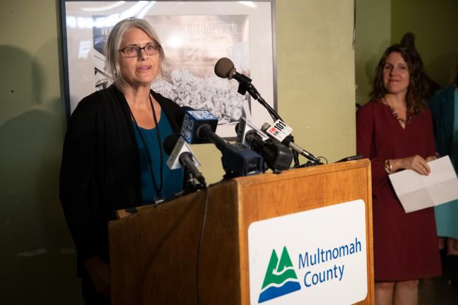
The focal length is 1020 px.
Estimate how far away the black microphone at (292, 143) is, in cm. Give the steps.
Edge pixels: (262, 125), (318, 164)
Actual size parallel to the image plane ~ 23.6 cm
Size in pixels = sqrt((318 - 262)**2 + (164 - 125)**2) = 68 px
Depth = focal length * actual size / size in pixels = 1020 * 23.6 / 68 = 354.0 cm
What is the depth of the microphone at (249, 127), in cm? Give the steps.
Edge pixels: (240, 117), (268, 139)
Actual size parallel to the image plane ~ 11.9 cm
Size in pixels = sqrt((268 - 240)**2 + (139 - 117)**2) = 36 px
Depth = focal length * actual size / size in pixels = 1020 * 11.9 / 36 = 337.2 cm
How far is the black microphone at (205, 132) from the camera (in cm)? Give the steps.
Edge pixels: (186, 111), (258, 173)
Actual size parallel to the image plane ~ 28.6 cm
Size in pixels = sqrt((258 - 186)**2 + (173 - 111)**2) = 95 px
Depth = focal length * actual size / size in pixels = 1020 * 28.6 / 95 = 307.1 cm
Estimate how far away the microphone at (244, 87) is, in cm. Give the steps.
Edge pixels: (217, 60), (282, 121)
Actual size parallel to the image plane ~ 32.3 cm
Size in pixels = sqrt((282 - 217)**2 + (121 - 60)**2) = 89 px
Depth = focal length * actual size / size in pixels = 1020 * 32.3 / 89 = 370.2 cm
